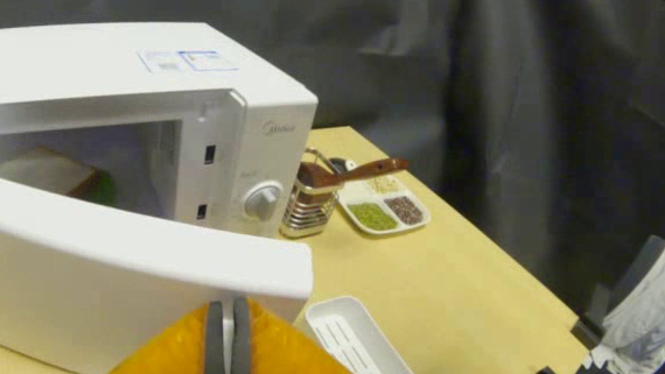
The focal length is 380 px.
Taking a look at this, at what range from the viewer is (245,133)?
0.31m

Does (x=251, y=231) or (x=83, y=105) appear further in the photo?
(x=251, y=231)

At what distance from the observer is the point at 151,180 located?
1.421ft

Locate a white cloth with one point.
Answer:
(658, 302)

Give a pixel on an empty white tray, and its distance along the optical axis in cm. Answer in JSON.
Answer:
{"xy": [356, 338], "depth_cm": 41.8}

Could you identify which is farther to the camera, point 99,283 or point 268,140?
point 268,140

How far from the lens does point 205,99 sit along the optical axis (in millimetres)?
296

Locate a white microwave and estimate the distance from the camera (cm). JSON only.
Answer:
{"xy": [130, 73], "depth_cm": 27.4}

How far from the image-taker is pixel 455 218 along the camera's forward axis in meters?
0.74

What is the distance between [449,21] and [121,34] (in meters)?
0.86

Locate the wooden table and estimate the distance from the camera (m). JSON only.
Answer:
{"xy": [478, 294], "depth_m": 0.561}

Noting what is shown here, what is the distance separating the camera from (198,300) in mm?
148

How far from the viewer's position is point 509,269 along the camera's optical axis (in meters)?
0.64

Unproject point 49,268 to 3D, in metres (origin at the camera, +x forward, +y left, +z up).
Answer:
(0.131, 0.123, -0.048)

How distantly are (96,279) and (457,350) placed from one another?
0.47m

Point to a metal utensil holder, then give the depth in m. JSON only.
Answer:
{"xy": [307, 205], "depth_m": 0.518}

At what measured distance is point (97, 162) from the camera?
40.9cm

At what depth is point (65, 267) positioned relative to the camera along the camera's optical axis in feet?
0.43

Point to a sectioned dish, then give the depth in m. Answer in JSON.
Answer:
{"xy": [385, 211], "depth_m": 0.660}

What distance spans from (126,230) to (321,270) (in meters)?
0.40

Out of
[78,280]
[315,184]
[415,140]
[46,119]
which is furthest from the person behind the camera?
[415,140]

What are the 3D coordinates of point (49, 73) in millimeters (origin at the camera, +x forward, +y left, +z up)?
(235, 235, 106)

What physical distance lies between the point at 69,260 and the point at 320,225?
1.494 ft
